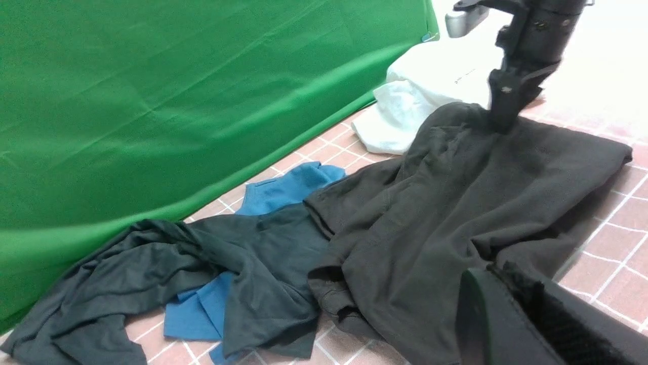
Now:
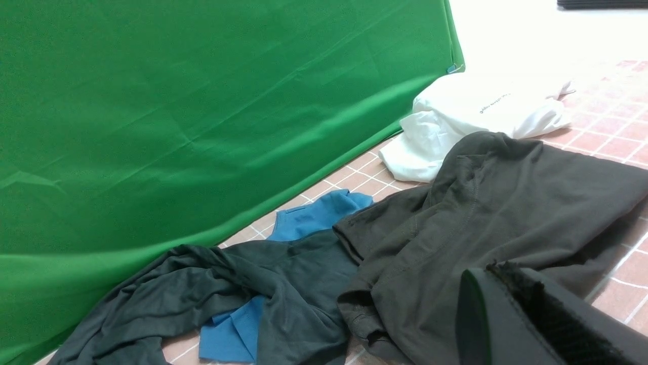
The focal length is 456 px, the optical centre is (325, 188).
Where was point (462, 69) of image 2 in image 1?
[437, 37]
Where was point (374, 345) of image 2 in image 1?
[344, 321]
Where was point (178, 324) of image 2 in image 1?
[142, 302]
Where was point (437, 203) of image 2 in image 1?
[410, 176]
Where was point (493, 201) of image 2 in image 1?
[466, 173]
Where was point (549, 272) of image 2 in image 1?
[522, 247]
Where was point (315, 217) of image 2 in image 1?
[285, 191]
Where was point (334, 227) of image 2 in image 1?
[304, 201]
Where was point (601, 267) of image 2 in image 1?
[573, 240]
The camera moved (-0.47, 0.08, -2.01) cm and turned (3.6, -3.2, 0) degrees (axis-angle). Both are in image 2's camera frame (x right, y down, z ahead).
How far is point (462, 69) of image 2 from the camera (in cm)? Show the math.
Match in image 1: (437, 37)
Lens distortion: small
With the camera's turn undone = (437, 37) rotated by (-3.6, 3.2, 0) degrees = (462, 66)
Disparity in y = 66 − 69 = -3 px, too small to triangulate
Estimated depth ≈ 93.0 cm
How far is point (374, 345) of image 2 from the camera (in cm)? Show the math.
Match in image 1: (344, 321)
Lens distortion: small
With the camera's turn undone = (344, 321) rotated by (-3.6, 3.2, 0) degrees = (370, 353)
Disparity in y = 353 − 345 = 8 px, too small to triangulate
Estimated depth ≈ 42.9 cm
